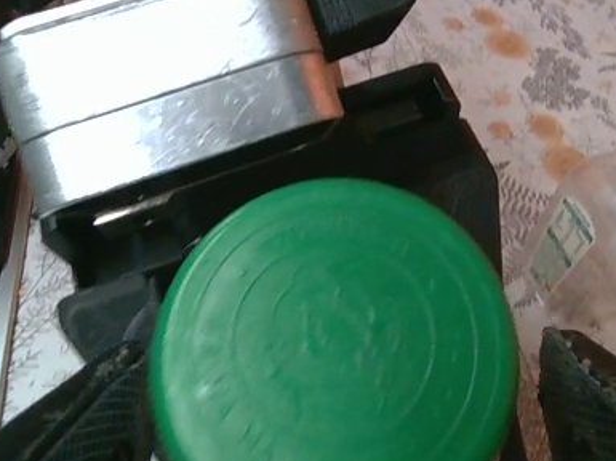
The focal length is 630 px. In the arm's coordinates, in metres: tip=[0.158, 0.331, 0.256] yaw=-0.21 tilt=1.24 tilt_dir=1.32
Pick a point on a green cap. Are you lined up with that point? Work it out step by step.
Green cap: at (335, 349)
Where the gripper would land if lowered straight down: (349, 364)
Gap right in the picture ~ -0.006 m
Gap up in the picture ~ -0.012 m (as if seen from straight overhead; perspective puts the point's pixel above the landing spot)
Picture right, in the arm's axes = (cos(yaw), sin(yaw)) = (cos(-0.21), sin(-0.21)) = (0.978, -0.208)
Picture up, in the arm's axes = (-sin(yaw), cos(yaw)) = (0.208, 0.978)
Move = gap right * picture right + gap up * picture up = -0.006 * (0.978, -0.208) + (-0.012) * (0.208, 0.978) = (-0.008, -0.010) m
Goal = tip + move = (0.158, 0.331) + (-0.008, -0.010) = (0.150, 0.321) m
Distance to move = sqrt((-0.008)**2 + (-0.010)**2) = 0.013 m
Lined up (within 0.02 m)? 0.013 < 0.02, so yes
